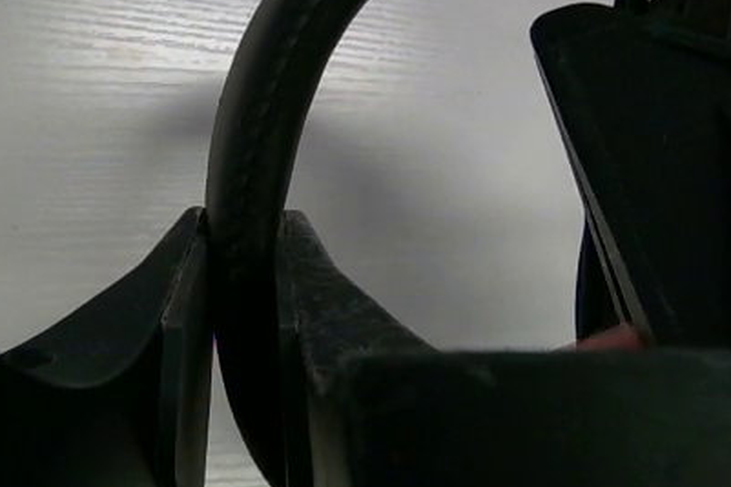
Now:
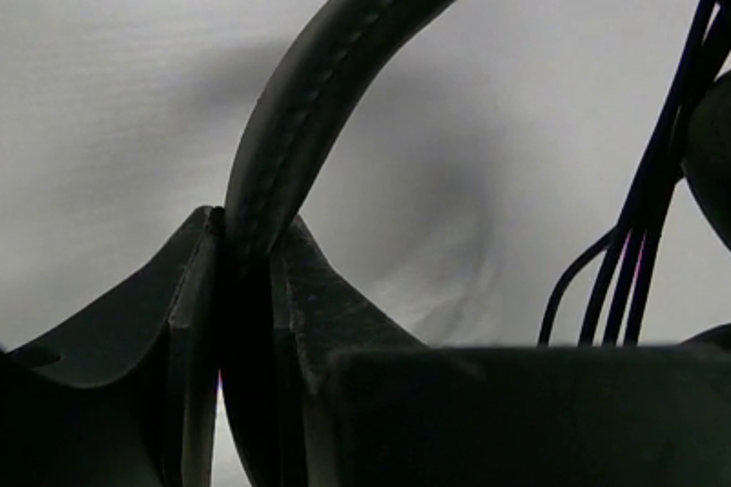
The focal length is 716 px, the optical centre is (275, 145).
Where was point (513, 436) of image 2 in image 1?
on the gripper
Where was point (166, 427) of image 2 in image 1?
on the gripper
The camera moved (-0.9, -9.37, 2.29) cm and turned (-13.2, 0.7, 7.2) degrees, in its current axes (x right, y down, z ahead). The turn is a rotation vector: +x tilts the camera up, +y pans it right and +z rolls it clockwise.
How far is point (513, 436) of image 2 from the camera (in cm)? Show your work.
Match in image 1: it moves with the camera, so can't triangulate
Estimated depth ≈ 3.2 cm
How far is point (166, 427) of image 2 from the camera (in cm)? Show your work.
Match in image 1: it moves with the camera, so can't triangulate
Estimated depth ≈ 8.0 cm
